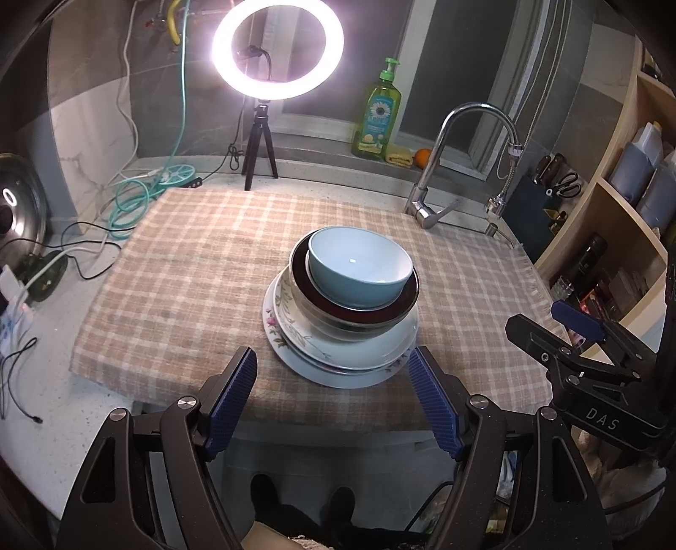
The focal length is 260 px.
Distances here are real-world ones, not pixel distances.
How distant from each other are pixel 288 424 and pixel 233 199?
440 mm

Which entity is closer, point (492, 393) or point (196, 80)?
point (492, 393)

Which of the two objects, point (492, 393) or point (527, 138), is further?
point (527, 138)

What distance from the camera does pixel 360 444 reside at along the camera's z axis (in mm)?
992

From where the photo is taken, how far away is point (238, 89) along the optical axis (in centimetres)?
40.8

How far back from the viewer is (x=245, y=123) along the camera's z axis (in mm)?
551

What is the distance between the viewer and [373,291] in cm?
23.3

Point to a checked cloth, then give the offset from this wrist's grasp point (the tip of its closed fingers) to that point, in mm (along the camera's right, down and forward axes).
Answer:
(190, 288), offset (-210, -24, 212)

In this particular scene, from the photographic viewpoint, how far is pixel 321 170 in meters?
0.648

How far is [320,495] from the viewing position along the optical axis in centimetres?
81.1

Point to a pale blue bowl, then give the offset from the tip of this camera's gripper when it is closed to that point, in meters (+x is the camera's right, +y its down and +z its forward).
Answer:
(359, 267), offset (0.028, -0.049, 0.146)

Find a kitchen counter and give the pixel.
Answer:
(64, 402)

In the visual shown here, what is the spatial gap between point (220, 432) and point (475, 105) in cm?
58.2

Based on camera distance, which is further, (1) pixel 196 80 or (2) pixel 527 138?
(2) pixel 527 138

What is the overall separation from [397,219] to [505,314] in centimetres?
30.9

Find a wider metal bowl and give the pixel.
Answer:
(359,326)

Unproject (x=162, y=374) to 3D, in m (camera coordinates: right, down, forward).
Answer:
(-0.211, 0.115, 0.254)

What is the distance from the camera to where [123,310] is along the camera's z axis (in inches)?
11.39

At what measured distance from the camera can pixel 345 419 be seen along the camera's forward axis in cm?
27.7

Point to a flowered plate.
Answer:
[275, 322]

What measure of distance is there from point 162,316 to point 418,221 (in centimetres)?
52.2

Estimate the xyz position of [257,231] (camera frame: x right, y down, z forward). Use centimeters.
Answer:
(-13.5, -8.7, 44.2)
